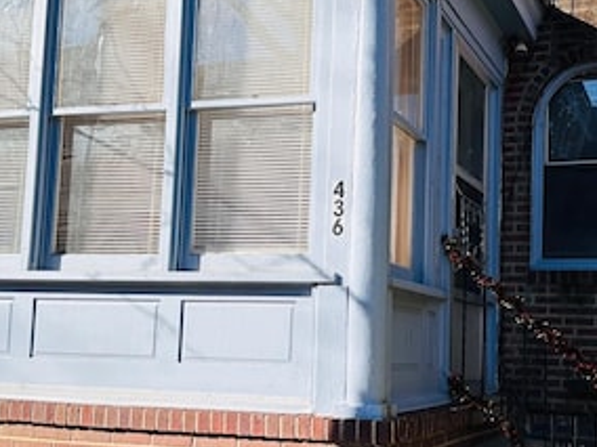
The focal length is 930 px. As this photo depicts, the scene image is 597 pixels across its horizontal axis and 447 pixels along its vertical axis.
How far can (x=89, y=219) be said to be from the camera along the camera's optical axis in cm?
547

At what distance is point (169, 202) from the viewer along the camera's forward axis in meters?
5.14

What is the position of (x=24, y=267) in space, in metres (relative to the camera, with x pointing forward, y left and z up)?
(5.47, 1.57, -0.25)

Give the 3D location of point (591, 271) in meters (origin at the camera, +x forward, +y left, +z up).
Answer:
(6.91, -2.22, -0.37)

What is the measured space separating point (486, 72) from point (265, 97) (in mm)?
2493

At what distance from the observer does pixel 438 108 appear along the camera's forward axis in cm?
585

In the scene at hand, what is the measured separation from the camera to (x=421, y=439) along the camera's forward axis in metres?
5.06

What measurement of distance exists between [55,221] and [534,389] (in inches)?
149

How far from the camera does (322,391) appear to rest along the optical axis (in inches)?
183

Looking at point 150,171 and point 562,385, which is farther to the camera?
point 562,385

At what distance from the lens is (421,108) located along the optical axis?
562 cm

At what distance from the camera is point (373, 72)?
4762 millimetres

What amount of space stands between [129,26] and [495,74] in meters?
3.01

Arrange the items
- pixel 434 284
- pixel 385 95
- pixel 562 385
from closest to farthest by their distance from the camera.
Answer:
pixel 385 95
pixel 434 284
pixel 562 385

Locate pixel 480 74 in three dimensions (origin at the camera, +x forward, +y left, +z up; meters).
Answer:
(6.86, -1.36, 1.11)

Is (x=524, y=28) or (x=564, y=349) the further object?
(x=524, y=28)

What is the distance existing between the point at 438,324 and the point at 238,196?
5.27ft

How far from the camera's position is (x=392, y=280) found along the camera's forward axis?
15.9ft

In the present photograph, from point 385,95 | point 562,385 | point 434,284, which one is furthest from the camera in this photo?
point 562,385

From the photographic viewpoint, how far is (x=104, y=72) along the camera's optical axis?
18.2 feet

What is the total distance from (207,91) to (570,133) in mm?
3346

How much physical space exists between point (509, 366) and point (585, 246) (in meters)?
1.10
